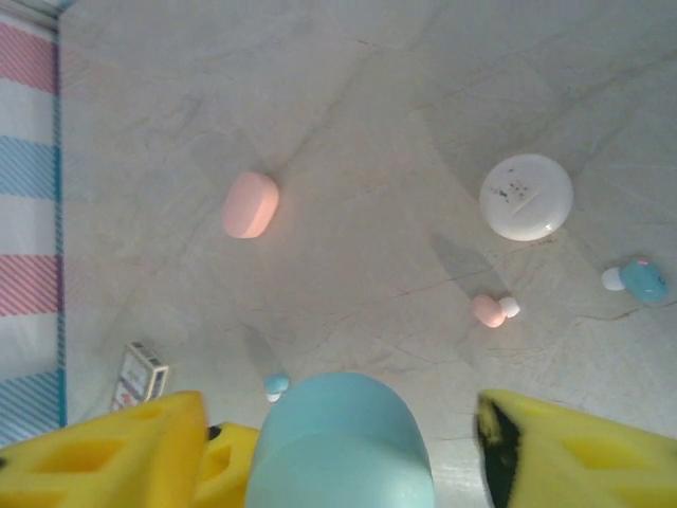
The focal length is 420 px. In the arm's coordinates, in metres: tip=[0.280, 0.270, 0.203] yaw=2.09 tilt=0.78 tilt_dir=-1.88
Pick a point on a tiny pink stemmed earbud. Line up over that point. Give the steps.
Tiny pink stemmed earbud: at (489, 309)
Where the gripper would land: (340, 412)
Offset right in the picture: about -0.012 m, after correcting for the viewing angle (in raw pixels, the point is right of the landing spot)
Offset up in the picture: about 0.015 m
Picture right, in the arm's axes = (cos(yaw), sin(yaw)) = (cos(2.09), sin(2.09)) = (-0.496, 0.868)
Picture up, in the arm's axes = (-sin(yaw), cos(yaw)) = (-0.868, -0.496)
Move = offset right * picture right + offset up * picture up = -0.012 * (-0.496, 0.868) + 0.015 * (-0.868, -0.496) = (-0.007, -0.018) m
Target = tip + move = (0.280, 0.270) + (-0.007, -0.018) = (0.273, 0.252) m
Distance to move = sqrt((-0.007)^2 + (-0.018)^2) = 0.019 m
Lined up before the move (within 0.02 m)? 0.019 < 0.02, so yes
